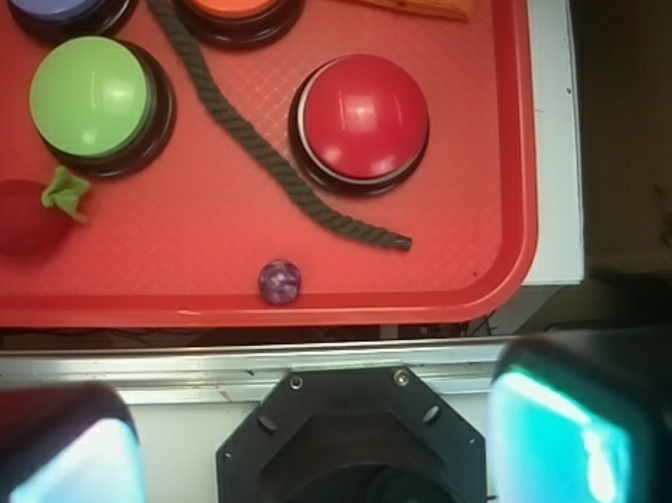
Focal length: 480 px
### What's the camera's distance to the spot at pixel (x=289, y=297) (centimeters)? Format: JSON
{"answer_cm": 28.5}

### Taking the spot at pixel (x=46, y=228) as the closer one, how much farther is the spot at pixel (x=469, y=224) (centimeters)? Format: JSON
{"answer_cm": 4.4}

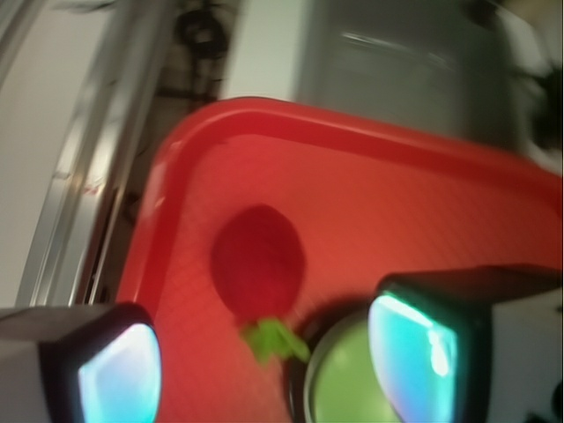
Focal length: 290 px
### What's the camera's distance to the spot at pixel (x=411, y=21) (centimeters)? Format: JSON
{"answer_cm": 21.3}

